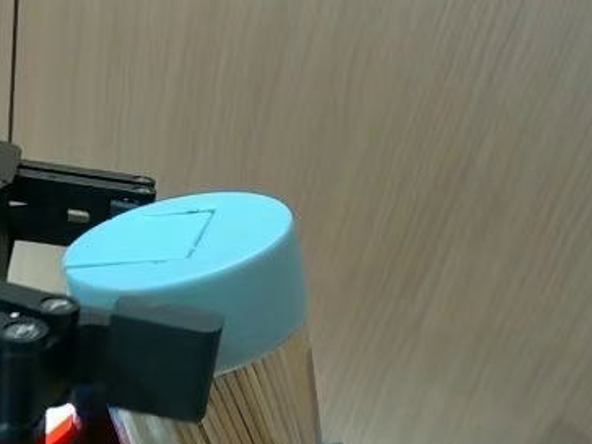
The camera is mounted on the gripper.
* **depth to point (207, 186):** 22.9 in
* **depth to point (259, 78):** 21.2 in
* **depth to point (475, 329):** 21.0 in
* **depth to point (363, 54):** 19.9 in
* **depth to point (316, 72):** 20.5 in
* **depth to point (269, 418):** 4.6 in
